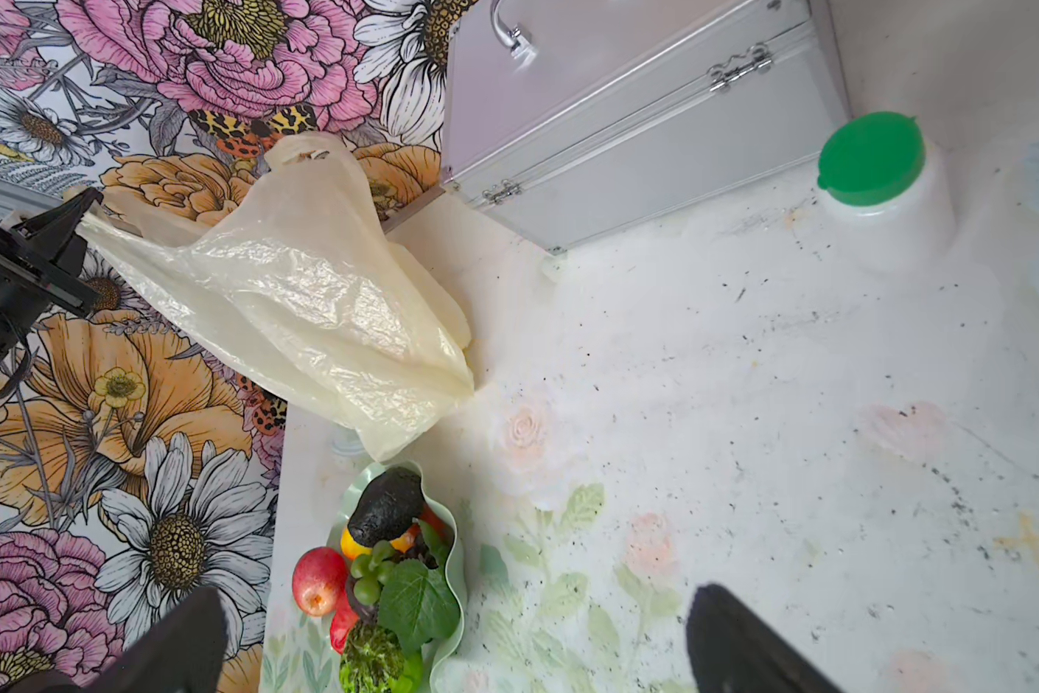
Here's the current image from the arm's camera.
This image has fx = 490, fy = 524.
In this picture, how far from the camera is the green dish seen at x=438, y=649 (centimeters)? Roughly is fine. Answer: 44
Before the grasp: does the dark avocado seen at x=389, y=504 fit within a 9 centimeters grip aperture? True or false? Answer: true
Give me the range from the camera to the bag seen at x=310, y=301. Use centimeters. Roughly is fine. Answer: 47
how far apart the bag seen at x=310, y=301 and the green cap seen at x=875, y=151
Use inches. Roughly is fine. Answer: 16
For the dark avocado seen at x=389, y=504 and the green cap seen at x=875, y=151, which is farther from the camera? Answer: dark avocado
